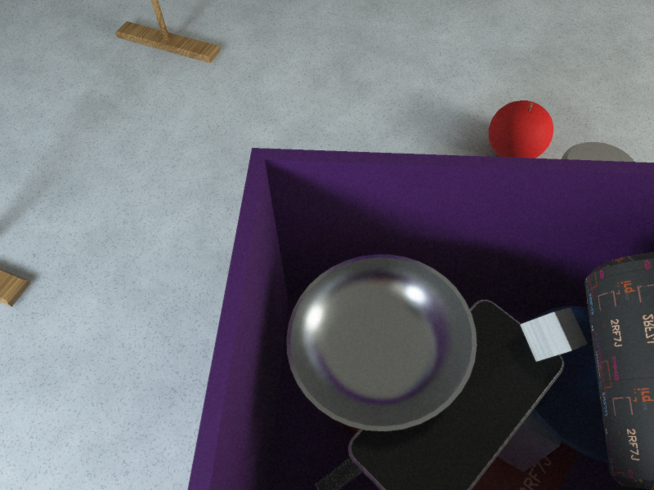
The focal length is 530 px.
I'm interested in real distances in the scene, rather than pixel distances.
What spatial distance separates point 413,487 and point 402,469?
0.041ft

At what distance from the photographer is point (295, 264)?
0.48 m

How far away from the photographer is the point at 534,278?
0.48m

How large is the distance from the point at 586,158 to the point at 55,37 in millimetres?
755

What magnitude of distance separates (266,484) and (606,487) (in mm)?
289

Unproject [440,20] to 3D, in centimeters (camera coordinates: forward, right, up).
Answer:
(80.3, 17.3, 34.3)

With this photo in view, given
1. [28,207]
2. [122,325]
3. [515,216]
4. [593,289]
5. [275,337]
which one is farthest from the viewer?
[28,207]

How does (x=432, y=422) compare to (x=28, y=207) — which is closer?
(x=432, y=422)

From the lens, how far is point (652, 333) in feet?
1.02

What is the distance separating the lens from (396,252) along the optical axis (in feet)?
1.49

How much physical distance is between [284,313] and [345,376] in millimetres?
152

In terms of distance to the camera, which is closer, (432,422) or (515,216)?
(432,422)

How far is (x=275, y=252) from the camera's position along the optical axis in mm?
440

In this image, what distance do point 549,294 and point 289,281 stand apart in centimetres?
24.8

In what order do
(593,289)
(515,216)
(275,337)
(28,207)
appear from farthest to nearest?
(28,207)
(275,337)
(515,216)
(593,289)

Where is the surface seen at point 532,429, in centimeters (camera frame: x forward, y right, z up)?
(39.0, 15.2, -13.7)

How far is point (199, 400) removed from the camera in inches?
19.48

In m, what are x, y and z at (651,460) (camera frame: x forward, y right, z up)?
(0.295, 0.182, -0.121)

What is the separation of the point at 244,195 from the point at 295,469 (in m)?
0.26

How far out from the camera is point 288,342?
1.213 feet

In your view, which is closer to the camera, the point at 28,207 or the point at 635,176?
the point at 635,176

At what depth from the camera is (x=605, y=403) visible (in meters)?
0.33

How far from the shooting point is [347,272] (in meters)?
0.40
